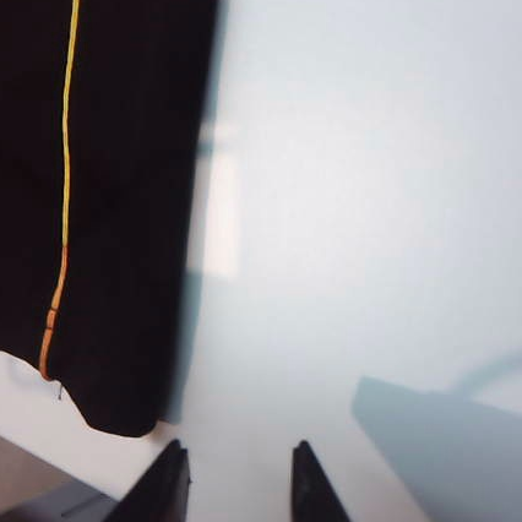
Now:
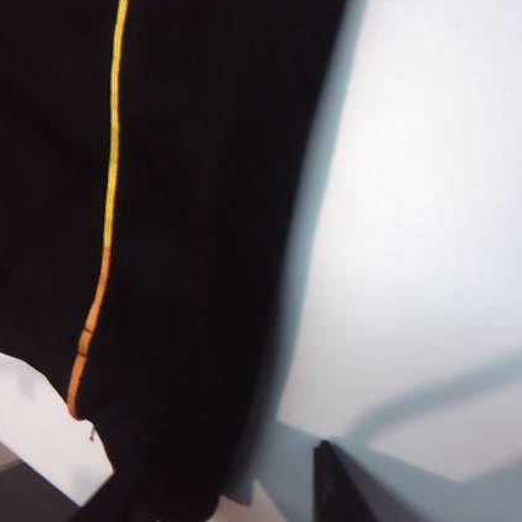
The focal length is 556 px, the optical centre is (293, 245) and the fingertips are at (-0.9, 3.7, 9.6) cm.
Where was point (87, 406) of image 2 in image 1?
[55, 366]
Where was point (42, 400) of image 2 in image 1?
[28, 386]
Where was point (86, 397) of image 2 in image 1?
[53, 359]
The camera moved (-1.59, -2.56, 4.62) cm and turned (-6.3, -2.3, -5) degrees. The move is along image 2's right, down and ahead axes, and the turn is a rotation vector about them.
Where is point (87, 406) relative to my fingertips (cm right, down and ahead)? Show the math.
In image 1: (55, 366)
Lens distortion: small
Corrected for the turn = (55, 366) rotated by (6.3, 2.3, 5) degrees = (78, 282)
Shift in y = 282 - 406 = -124 px
Pixels from centre = 282 - 245 = 37 px
Depth = (focal length * move down - pixels from centre * move ahead) / shift = (556 * (-2.56) - 37 * 4.62) / (-124) = (-1423.36 - 170.94) / (-124) = -1594.3 / (-124) = 12.9 cm
Right of the camera = (x - centre x) * depth / focal length = (87 - 293) * 12.9 / 556 = -4.8 cm
Down from the camera = (y - centre y) * depth / focal length = (406 - 245) * 12.9 / 556 = 3.7 cm
Offset = (right, down, depth) - fingertips = (-4.8, 3.7, 12.9) - (-0.9, 3.7, 9.6) = (-3.9, 0.0, 3.3) cm
If I closed now, would that point be between the fingertips? no
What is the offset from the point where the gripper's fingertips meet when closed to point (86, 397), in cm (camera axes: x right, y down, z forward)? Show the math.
In image 1: (53, 359)
Lens distortion: small
Corrected for the turn = (53, 359) rotated by (6.3, 2.3, 5) degrees = (76, 276)
Shift in y = 276 - 397 = -121 px
Pixels from centre = 276 - 245 = 31 px
Depth = (focal length * move down - pixels from centre * move ahead) / shift = (556 * (-2.56) - 31 * 4.62) / (-121) = (-1423.36 - 143.22) / (-121) = -1566.58 / (-121) = 12.9 cm
Right of the camera = (x - centre x) * depth / focal length = (86 - 293) * 12.9 / 556 = -4.8 cm
Down from the camera = (y - centre y) * depth / focal length = (397 - 245) * 12.9 / 556 = 3.5 cm
Offset = (right, down, depth) - fingertips = (-4.8, 3.5, 12.9) - (-0.9, 3.7, 9.6) = (-3.9, -0.2, 3.3) cm
If I closed now, would that point be between the fingertips? no
